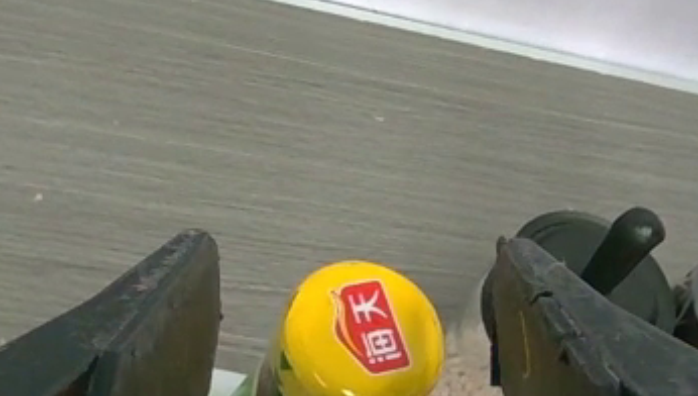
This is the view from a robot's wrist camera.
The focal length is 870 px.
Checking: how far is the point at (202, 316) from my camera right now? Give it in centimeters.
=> 13.3
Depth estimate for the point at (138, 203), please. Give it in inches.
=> 15.6
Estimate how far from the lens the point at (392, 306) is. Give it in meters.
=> 0.172
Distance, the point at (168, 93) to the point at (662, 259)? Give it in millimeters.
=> 266
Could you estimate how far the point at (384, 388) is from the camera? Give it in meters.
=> 0.163
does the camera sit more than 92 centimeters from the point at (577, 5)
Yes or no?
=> no
